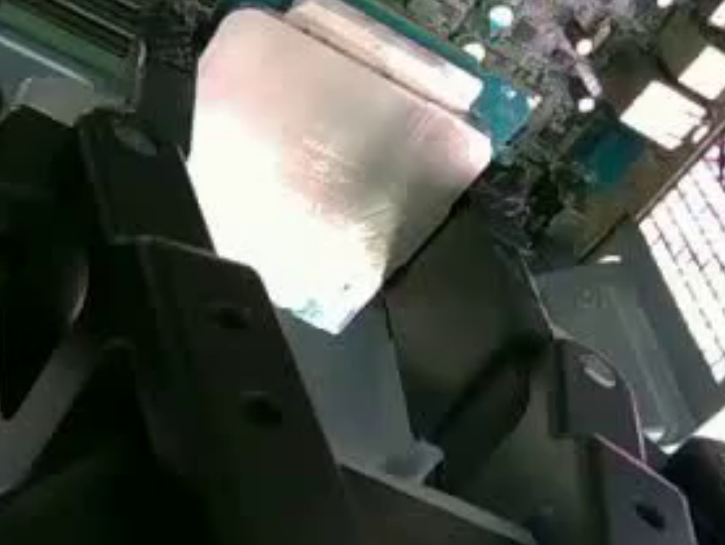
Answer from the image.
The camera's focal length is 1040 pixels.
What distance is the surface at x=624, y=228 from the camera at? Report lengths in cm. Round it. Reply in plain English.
It's about 36 centimetres away.

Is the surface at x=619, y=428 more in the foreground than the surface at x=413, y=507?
No.

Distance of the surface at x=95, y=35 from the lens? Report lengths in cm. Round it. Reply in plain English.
Roughly 33 centimetres from the viewpoint.

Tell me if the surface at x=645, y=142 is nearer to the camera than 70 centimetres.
Yes.

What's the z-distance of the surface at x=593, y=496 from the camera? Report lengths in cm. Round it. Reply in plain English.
I'd estimate 9 centimetres.

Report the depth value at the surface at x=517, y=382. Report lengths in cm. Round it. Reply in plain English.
It's about 13 centimetres away.

